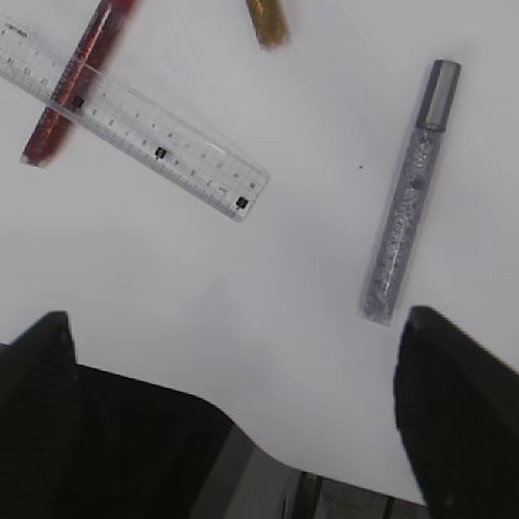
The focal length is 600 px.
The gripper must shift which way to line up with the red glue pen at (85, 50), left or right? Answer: Left.
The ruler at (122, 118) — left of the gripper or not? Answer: Yes.
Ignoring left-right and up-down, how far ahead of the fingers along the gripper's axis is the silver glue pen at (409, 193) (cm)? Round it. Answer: 16 cm.
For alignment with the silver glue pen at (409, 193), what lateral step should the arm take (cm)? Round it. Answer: 9 cm to the right.
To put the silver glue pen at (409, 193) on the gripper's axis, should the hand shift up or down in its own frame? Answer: Down.
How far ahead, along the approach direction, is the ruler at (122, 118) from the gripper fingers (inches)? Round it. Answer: 8 in.
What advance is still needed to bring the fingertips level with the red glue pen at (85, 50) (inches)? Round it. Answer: 9 in.
